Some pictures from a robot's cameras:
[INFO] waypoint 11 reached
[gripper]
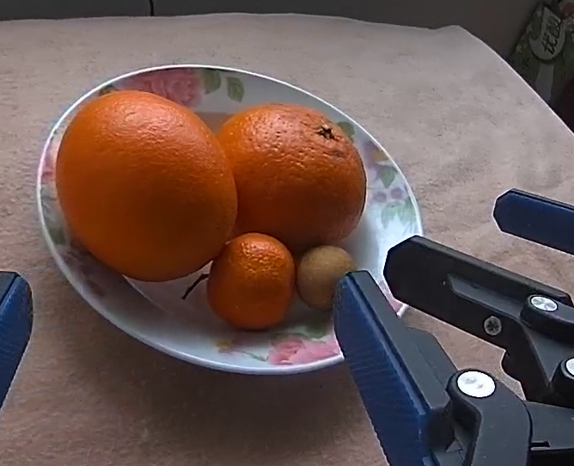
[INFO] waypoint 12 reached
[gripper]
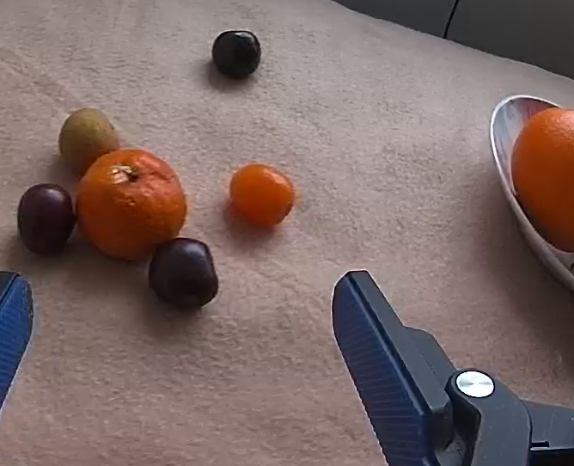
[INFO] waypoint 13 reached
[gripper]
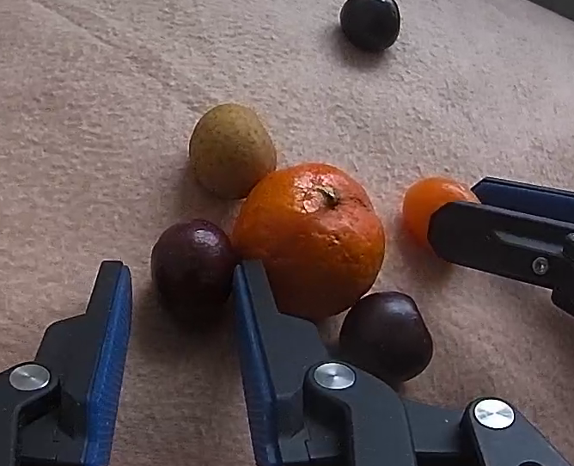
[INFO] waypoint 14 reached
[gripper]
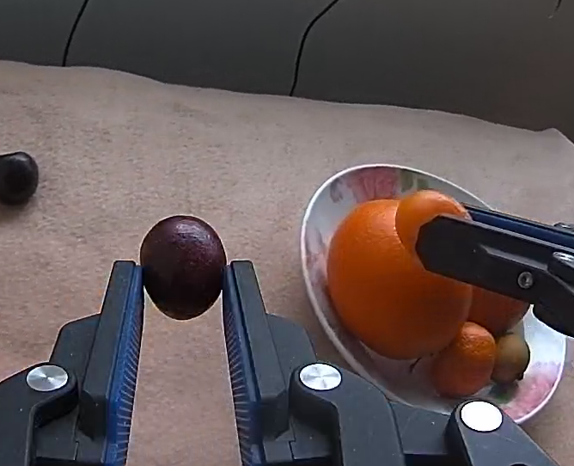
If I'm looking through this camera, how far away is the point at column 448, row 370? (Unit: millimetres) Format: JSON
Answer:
{"value_mm": 240}
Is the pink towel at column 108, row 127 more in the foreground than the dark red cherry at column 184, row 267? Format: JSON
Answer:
{"value": false}
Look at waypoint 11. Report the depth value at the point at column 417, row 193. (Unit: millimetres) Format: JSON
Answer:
{"value_mm": 320}
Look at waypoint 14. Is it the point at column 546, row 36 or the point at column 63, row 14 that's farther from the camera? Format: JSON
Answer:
{"value": "point at column 546, row 36"}
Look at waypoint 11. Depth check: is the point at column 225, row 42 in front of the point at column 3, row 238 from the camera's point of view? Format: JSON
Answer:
{"value": false}
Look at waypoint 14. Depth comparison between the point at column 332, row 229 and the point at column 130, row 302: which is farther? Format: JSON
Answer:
{"value": "point at column 332, row 229"}
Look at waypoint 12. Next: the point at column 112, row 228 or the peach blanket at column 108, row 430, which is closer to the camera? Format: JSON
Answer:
{"value": "peach blanket at column 108, row 430"}
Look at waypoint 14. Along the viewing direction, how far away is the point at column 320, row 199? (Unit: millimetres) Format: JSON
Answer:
{"value_mm": 289}
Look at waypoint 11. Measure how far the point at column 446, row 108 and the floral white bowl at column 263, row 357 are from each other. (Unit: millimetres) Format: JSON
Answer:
{"value_mm": 289}
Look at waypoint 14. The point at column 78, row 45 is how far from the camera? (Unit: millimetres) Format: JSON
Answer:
{"value_mm": 447}
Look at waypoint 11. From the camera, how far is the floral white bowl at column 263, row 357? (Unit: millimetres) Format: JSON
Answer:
{"value_mm": 188}
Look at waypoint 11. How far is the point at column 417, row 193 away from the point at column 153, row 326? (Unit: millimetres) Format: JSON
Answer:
{"value_mm": 195}
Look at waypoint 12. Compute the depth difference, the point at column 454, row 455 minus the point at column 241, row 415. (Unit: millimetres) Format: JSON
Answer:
{"value_mm": -95}
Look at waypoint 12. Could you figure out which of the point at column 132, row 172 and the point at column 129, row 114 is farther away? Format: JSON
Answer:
{"value": "point at column 129, row 114"}
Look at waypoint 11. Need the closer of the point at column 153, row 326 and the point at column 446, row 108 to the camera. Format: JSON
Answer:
{"value": "point at column 153, row 326"}
